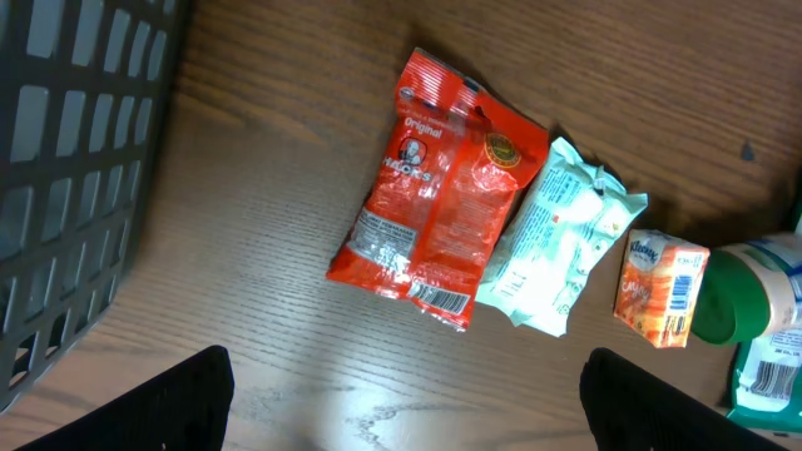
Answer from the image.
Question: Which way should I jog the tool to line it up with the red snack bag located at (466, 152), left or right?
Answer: right

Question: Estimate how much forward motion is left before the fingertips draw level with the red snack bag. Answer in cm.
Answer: 18 centimetres

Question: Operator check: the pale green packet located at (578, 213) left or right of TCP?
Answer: right

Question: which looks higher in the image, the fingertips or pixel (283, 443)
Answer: the fingertips

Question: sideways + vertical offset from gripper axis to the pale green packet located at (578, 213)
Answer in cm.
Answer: 12 centimetres right; 4 centimetres down

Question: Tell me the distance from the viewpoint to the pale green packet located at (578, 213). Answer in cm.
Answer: 28 centimetres

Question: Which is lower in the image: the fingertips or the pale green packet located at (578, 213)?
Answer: the fingertips

